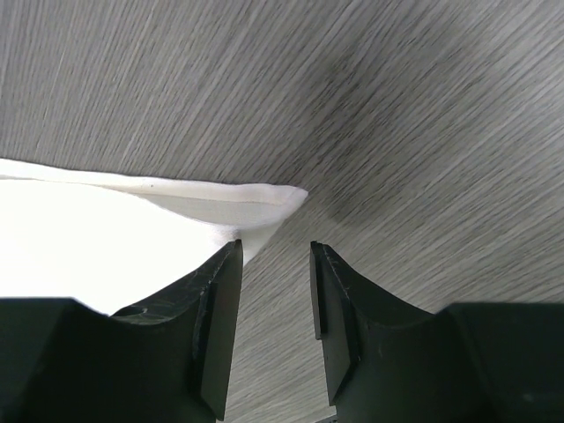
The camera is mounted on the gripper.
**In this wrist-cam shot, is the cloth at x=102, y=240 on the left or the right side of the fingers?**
Left.

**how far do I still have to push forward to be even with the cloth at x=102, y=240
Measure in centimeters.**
4.7 centimeters.

